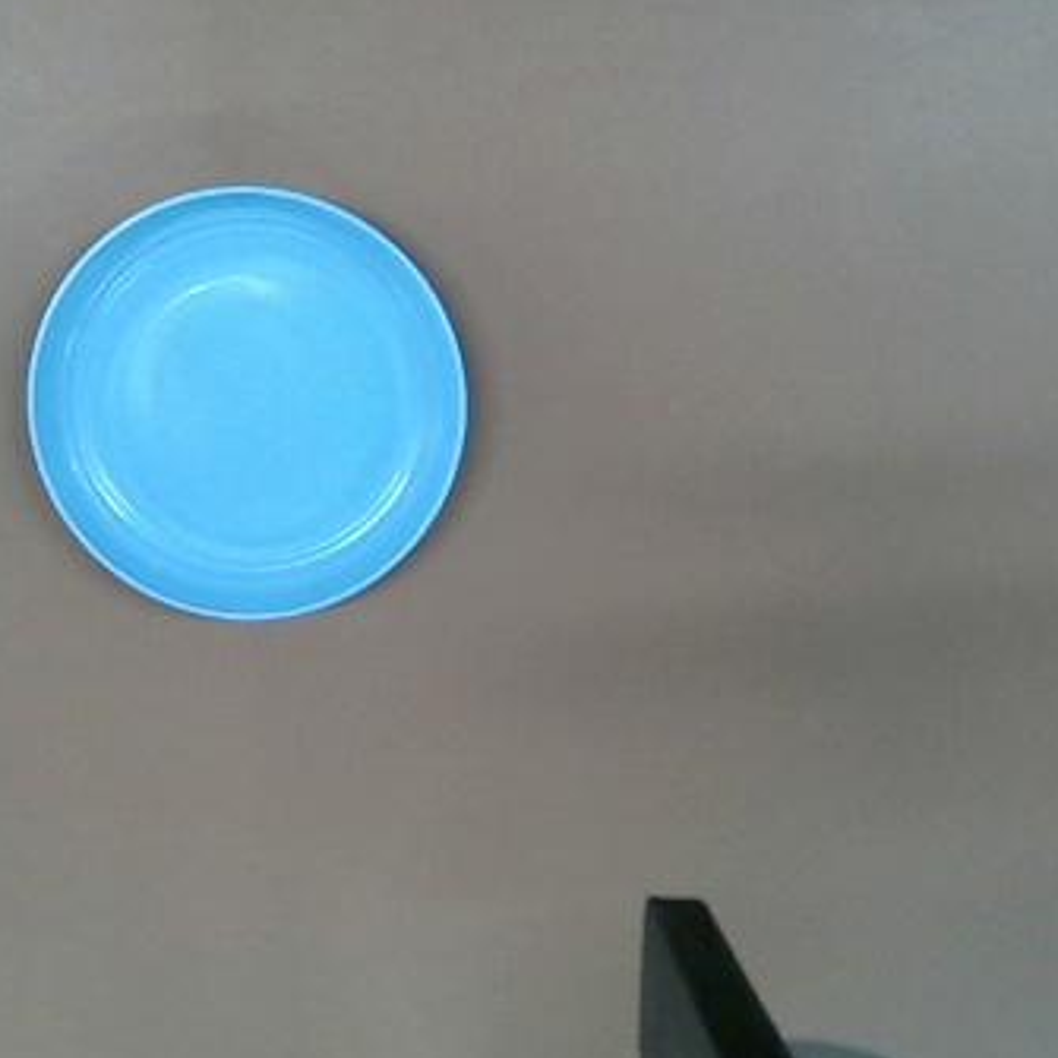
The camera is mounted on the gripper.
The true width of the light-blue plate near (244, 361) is twenty centimetres.
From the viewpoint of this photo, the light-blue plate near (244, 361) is fifty-seven centimetres away.
